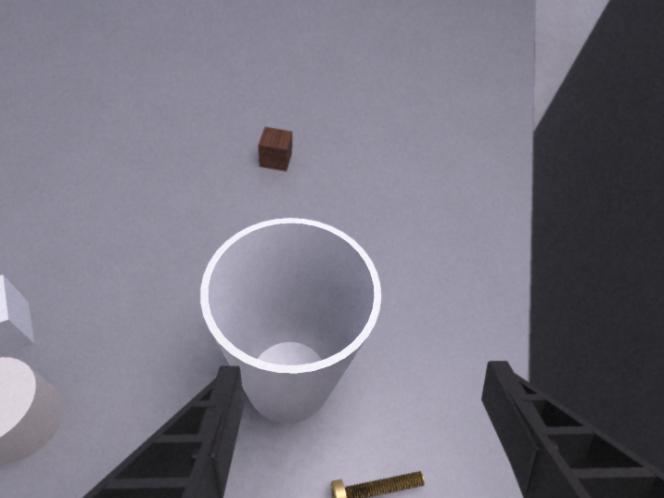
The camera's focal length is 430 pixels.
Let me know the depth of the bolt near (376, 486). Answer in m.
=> 0.234 meters.
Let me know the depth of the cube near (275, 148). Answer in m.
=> 0.366 meters.
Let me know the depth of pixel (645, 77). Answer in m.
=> 1.007 meters.
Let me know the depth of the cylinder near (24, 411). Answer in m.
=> 0.216 meters.
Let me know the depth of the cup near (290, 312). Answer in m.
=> 0.260 meters.
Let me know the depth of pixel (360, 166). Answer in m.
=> 0.398 meters.
